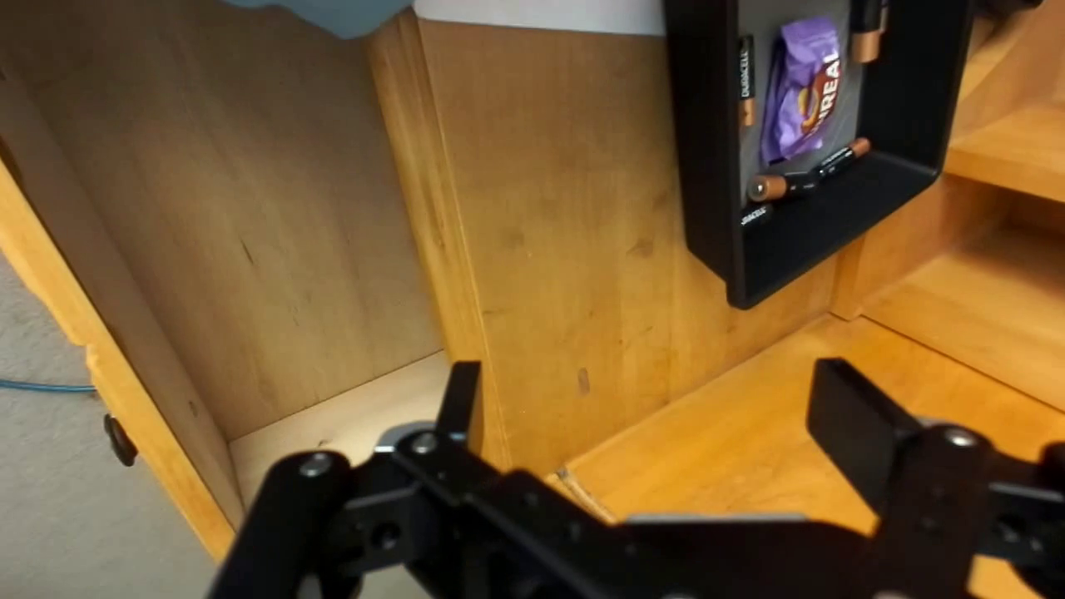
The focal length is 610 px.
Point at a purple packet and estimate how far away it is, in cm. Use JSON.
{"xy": [803, 92], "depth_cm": 30.7}
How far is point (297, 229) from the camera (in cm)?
38.3
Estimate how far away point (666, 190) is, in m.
0.31
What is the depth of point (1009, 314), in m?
0.43
